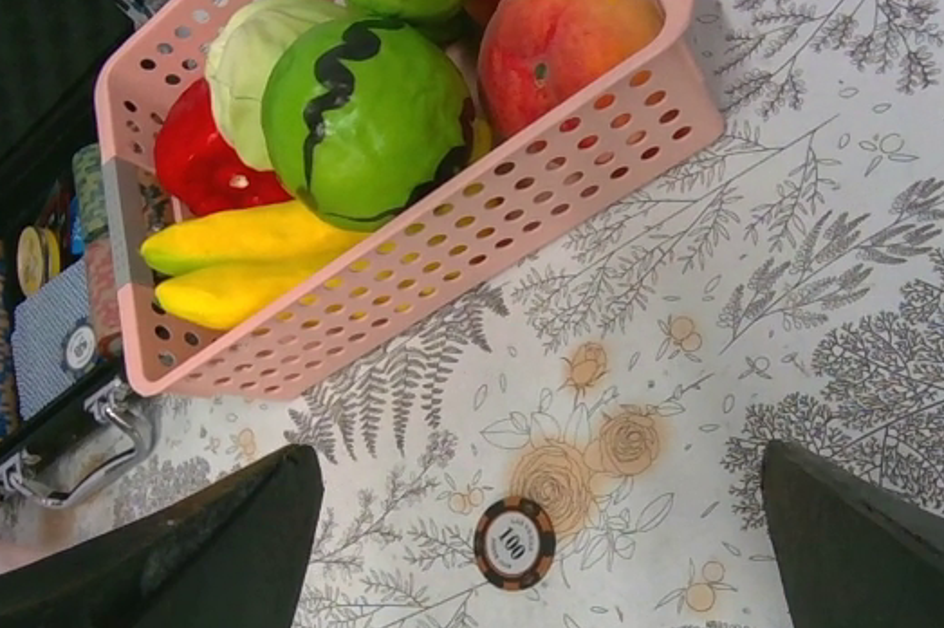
Is the food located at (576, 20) more than 0.04 m from where the gripper's forward line would pass? Write 1 for yes and 0 for no.
0
Horizontally in the image, is the basket located at (639, 121) on the left or the right of the red fruit located at (203, 174)?
Right.
Would translating the chip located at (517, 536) in the image's +x direction increase its horizontal distance from the gripper? Write 1 for yes and 0 for no.
0
Moving forward 0.5 m, would the gripper's fingertips stop short of the red fruit located at (203, 174)? Write 1 for yes and 0 for no.
0
Toward the food, does the red fruit located at (203, 174) need to move up or down in the image?
Up.
